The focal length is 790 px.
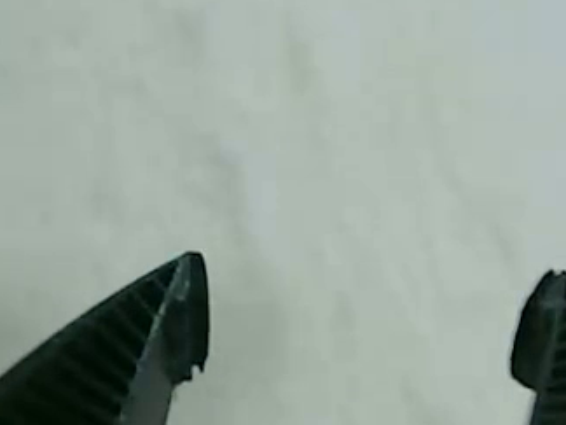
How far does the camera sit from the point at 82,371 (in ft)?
0.343

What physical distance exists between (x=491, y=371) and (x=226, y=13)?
127 millimetres

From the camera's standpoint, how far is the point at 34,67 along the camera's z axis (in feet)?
0.739

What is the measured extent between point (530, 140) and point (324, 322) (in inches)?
3.14

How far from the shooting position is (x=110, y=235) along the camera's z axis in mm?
209

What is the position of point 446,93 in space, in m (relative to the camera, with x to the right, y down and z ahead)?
(0.048, -0.035, 0.230)

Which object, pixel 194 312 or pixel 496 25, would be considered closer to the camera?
pixel 194 312

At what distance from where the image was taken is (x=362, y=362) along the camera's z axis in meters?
0.199

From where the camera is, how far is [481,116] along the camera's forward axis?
227 millimetres

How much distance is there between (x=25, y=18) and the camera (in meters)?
0.231

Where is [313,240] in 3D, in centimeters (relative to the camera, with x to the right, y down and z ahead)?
(0.8, 0.7, 21.1)

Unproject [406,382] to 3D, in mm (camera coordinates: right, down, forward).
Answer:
(30, 42, 198)

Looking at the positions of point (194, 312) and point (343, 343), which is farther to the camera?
point (343, 343)

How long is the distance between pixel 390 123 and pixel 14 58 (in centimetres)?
11.0

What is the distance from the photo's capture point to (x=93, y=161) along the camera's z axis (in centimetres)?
21.6

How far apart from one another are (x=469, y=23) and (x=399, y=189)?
61mm

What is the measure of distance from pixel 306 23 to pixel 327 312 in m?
0.090

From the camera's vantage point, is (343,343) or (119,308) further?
(343,343)

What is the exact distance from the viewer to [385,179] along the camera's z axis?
21.9cm

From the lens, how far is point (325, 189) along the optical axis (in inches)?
8.53

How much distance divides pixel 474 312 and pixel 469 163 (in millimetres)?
43
